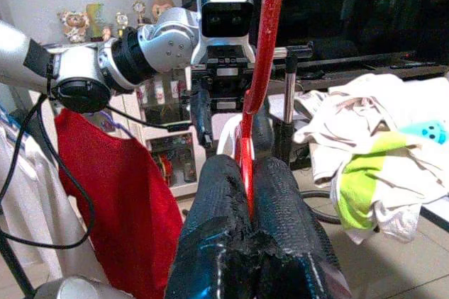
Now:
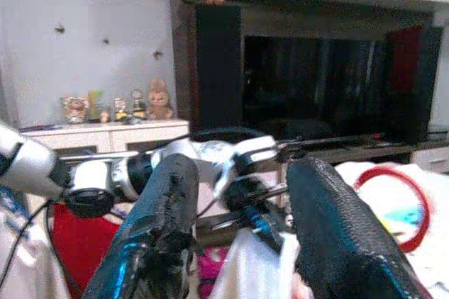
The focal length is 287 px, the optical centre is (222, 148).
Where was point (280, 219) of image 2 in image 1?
moved
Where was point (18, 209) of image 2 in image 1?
[12, 121]
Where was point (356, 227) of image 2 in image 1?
on the gripper
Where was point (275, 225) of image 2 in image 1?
moved
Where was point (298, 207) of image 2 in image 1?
on the gripper
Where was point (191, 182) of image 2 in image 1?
on the gripper
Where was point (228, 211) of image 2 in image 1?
moved
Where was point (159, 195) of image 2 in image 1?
on the gripper
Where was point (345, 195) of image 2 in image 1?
on the gripper
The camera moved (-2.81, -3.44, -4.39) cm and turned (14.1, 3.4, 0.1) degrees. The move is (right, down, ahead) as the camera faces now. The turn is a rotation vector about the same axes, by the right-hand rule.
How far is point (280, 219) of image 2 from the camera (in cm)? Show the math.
In image 1: it moved, so can't triangulate
Depth by eye ≈ 32.9 cm
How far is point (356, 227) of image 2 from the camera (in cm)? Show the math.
In image 1: it moves with the camera, so can't triangulate
Depth by eye ≈ 6.2 cm
